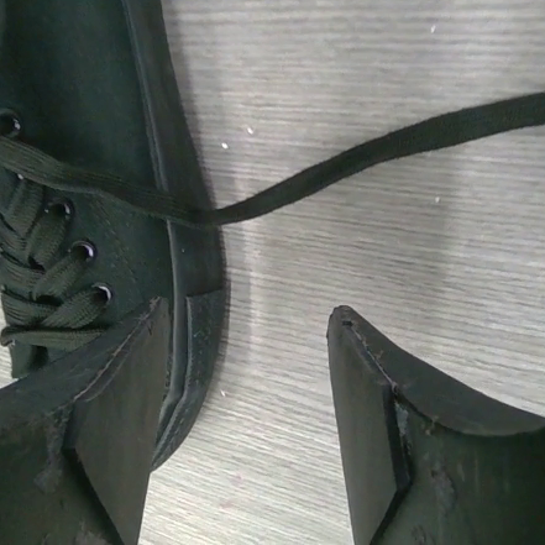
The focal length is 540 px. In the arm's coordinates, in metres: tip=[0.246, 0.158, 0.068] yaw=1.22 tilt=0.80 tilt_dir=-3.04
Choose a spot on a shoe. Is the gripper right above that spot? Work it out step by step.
Shoe: at (48, 20)
Where the gripper would land: (310, 270)
Gap right in the picture ≈ -0.071 m
Gap up in the picture ≈ 0.084 m
Picture right, in the arm's axes = (cos(yaw), sin(yaw)) = (cos(1.22), sin(1.22)) = (0.344, 0.939)
Picture up, in the arm's axes = (-sin(yaw), cos(yaw)) = (-0.939, 0.344)
Move = gap right × picture right + gap up × picture up = -0.071 × (0.344, 0.939) + 0.084 × (-0.939, 0.344) = (-0.103, -0.038) m
Target = tip + move = (0.246, 0.158) + (-0.103, -0.038) = (0.143, 0.120) m
Distance to move = √((-0.103)² + (-0.038)²) = 0.110 m
Lined up (within 0.02 m)? 0.110 ≥ 0.02, so no
